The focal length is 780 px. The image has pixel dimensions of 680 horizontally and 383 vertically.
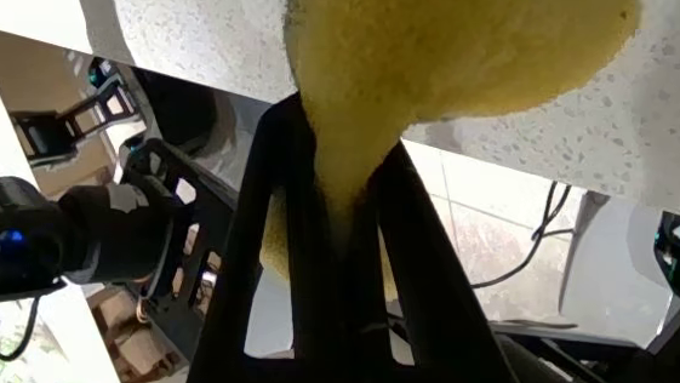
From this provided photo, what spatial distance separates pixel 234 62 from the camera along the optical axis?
465 millimetres

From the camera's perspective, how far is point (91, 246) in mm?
628

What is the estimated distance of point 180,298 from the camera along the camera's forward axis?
673 millimetres

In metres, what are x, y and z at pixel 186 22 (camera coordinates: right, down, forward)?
(-0.100, -0.108, 0.491)

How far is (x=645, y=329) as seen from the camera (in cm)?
117.3

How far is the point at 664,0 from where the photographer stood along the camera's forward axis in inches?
9.40

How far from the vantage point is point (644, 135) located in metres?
0.267

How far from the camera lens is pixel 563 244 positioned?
143.7 cm

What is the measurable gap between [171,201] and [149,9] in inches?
8.15

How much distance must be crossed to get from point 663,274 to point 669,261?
0.90 inches

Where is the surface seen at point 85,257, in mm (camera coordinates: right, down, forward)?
(-211, 55, 626)

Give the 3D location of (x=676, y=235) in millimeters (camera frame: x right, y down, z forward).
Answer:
(437, 57, 1079)

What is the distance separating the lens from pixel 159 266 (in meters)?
0.679

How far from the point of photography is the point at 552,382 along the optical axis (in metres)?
0.583
